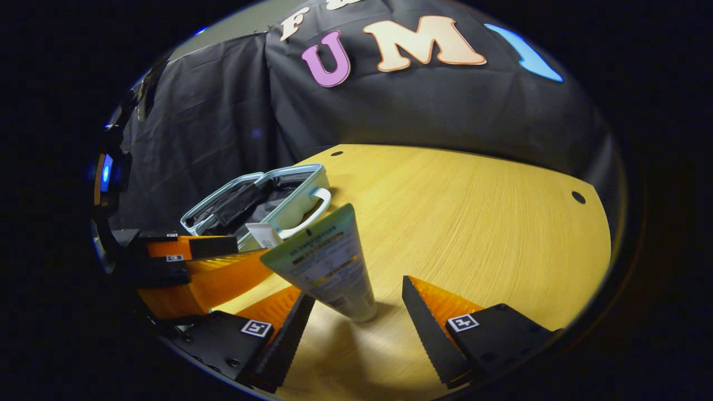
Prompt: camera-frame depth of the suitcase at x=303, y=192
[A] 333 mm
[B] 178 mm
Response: A

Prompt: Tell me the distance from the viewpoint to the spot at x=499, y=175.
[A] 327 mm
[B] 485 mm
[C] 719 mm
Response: A

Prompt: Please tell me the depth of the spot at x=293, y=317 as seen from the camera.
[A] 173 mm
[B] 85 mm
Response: B

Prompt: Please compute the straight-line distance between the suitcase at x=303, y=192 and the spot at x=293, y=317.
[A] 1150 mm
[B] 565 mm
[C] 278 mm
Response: C

